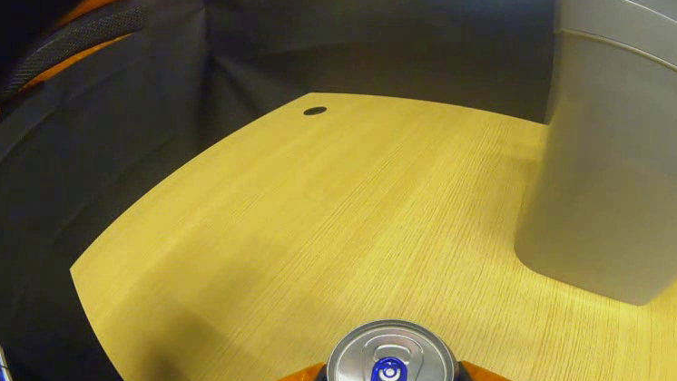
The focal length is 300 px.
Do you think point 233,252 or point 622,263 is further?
point 233,252

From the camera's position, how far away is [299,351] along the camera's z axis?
20.0cm

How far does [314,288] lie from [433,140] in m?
0.33

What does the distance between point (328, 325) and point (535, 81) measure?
570 millimetres

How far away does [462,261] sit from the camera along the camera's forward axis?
24.8 centimetres

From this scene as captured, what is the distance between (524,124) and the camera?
47.7 cm

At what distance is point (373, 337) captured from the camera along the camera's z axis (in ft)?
0.39

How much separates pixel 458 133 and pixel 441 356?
443 millimetres

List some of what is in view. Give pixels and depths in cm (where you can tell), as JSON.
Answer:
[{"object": "grey garbage bin", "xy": [642, 174]}, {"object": "wooden table", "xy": [353, 210], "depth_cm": 33.3}, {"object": "silver pop can", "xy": [391, 373], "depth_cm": 10.0}]

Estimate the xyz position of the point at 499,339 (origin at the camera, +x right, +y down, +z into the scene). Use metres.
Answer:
(0.125, 0.131, 0.172)

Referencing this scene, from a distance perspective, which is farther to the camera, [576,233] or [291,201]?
[291,201]

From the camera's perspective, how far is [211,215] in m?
0.38

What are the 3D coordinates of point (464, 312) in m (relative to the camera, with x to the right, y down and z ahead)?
(0.103, 0.113, 0.202)

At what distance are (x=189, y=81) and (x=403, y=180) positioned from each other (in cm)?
78.8

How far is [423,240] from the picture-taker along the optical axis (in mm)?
278

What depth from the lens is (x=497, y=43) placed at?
0.42 metres

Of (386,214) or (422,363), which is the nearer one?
(422,363)

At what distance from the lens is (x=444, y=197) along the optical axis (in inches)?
12.93
